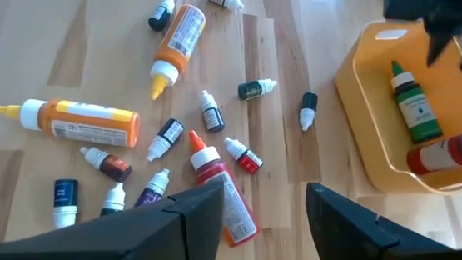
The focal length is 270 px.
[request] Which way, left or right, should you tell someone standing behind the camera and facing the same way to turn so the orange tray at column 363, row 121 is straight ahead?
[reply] right
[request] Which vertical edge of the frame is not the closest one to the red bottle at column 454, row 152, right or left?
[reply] left
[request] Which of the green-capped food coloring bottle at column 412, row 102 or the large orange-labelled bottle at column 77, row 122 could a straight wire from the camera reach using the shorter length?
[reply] the large orange-labelled bottle
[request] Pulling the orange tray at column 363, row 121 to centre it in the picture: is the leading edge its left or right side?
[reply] left
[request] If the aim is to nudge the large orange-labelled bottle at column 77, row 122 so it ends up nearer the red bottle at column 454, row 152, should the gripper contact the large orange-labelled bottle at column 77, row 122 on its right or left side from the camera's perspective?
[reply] left
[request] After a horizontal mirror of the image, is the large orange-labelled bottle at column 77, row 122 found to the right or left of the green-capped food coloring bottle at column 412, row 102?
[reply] right
